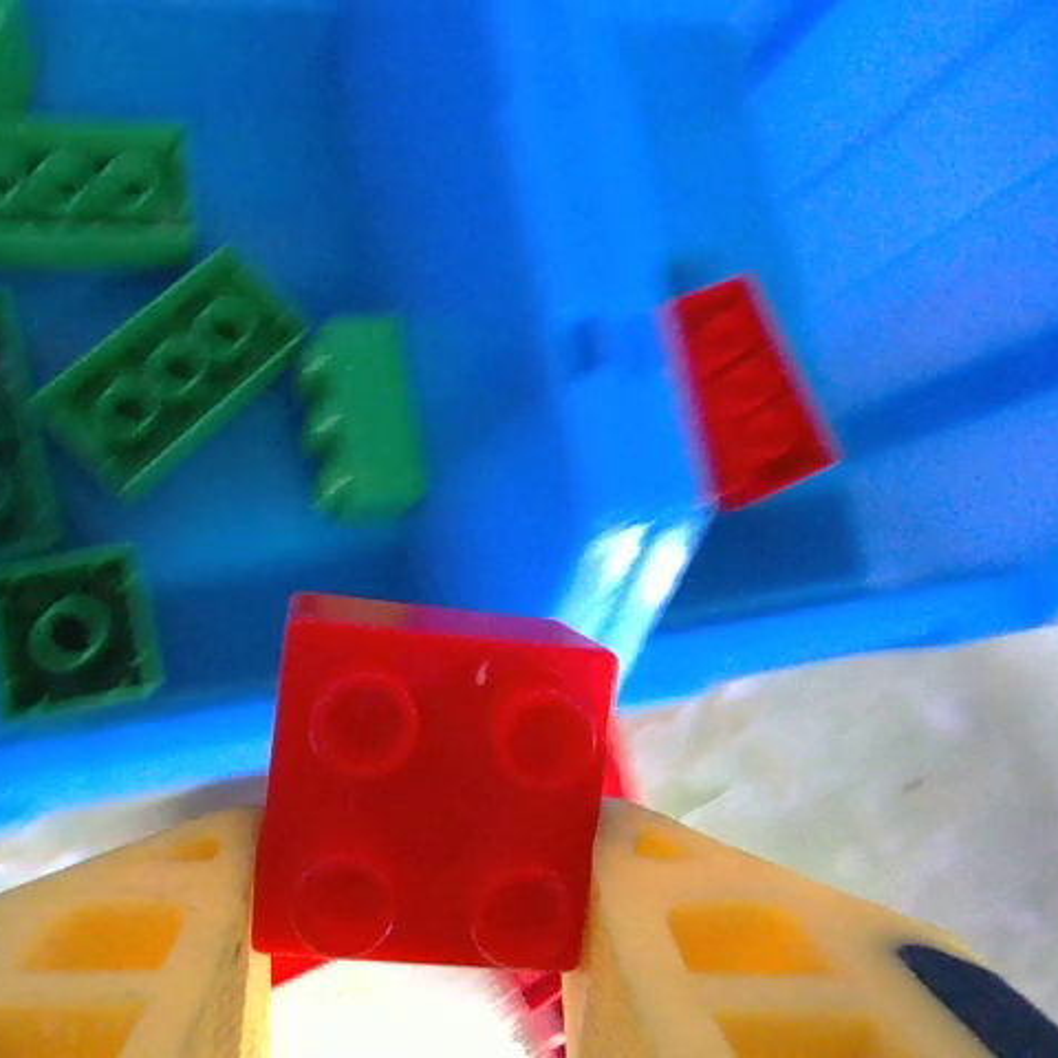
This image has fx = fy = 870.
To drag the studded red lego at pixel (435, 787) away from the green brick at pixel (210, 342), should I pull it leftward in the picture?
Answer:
No
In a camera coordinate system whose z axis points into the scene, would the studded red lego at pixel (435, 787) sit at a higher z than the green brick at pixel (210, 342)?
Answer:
No
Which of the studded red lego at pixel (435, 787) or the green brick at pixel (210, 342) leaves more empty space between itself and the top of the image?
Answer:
The studded red lego
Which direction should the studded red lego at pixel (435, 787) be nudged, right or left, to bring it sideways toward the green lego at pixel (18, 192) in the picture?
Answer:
Left
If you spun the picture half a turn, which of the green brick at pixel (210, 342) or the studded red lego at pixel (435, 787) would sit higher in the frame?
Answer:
The studded red lego
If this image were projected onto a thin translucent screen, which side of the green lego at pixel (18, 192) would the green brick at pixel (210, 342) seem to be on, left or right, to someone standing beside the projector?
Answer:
Right
